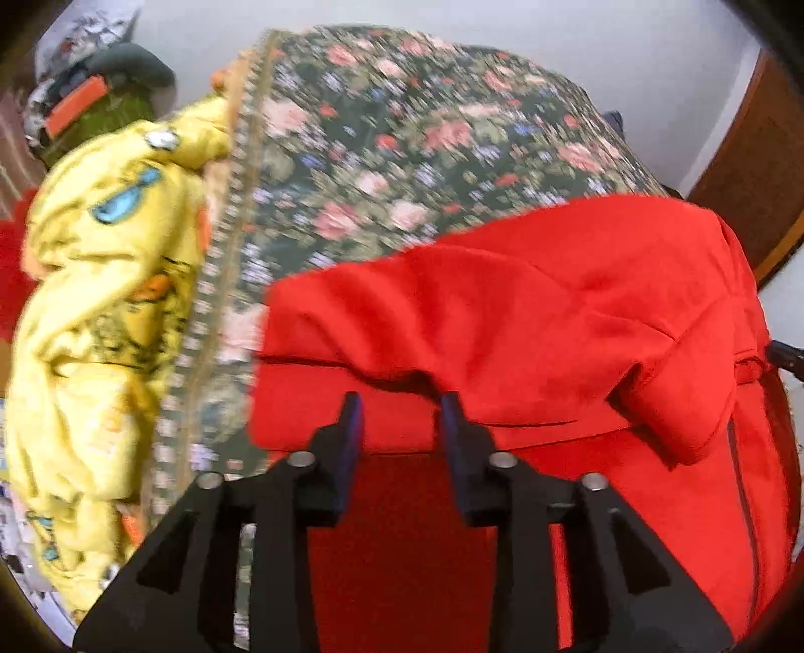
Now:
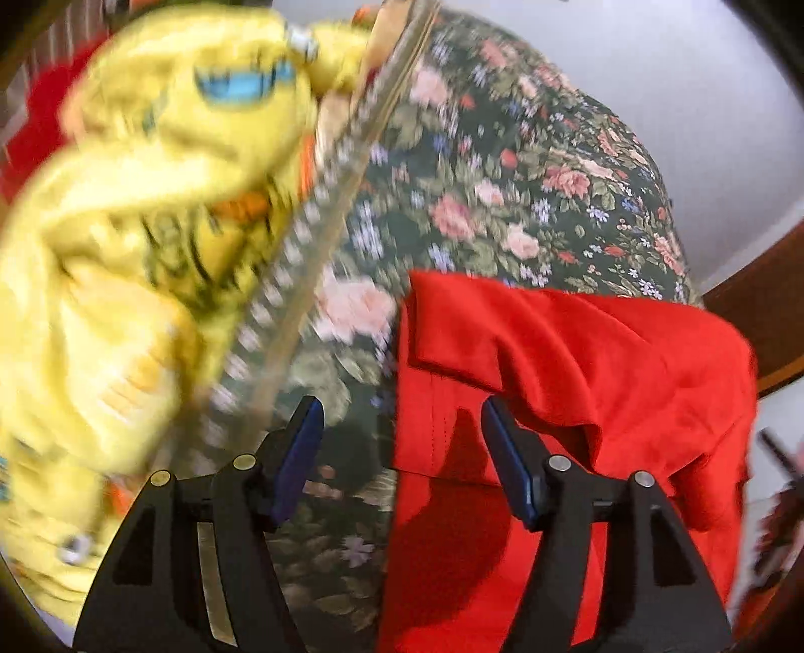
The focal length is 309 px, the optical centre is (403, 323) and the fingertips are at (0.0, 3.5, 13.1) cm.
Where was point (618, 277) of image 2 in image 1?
[510, 202]
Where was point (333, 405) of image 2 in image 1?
[240, 412]
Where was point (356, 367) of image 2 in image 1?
[252, 378]
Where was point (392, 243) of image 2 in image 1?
[276, 267]
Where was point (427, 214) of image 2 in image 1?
[311, 227]
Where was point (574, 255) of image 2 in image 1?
[460, 203]
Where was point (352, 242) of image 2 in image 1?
[244, 280]
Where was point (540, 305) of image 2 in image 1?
[388, 268]
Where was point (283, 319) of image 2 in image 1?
[198, 358]
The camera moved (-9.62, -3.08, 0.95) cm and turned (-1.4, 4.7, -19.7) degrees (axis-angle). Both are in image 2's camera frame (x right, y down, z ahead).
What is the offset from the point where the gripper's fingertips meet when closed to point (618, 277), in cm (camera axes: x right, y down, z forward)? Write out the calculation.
Same point in image 1: (510, 202)
Lens distortion: too large to triangulate
Depth by eye ≈ 22.8 cm
Right of the camera ≈ 19.6 cm
Down from the camera ≈ -4.2 cm
Offset = (right, down, depth) - fingertips = (19.6, -4.2, 22.8) - (0.0, 3.5, 13.1) = (19.6, -7.7, 9.7) cm
If I closed now, would that point be between the fingertips? no
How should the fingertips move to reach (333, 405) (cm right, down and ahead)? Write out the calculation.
Same point in image 1: (240, 412)
Lens distortion: too large to triangulate
Depth by eye ≈ 15.3 cm
Right of the camera ≈ -3.6 cm
Down from the camera ≈ 4.2 cm
Offset = (right, down, depth) - fingertips = (-3.6, 4.2, 15.3) - (0.0, 3.5, 13.1) = (-3.6, 0.7, 2.2) cm
If I closed now, would that point be between the fingertips? no
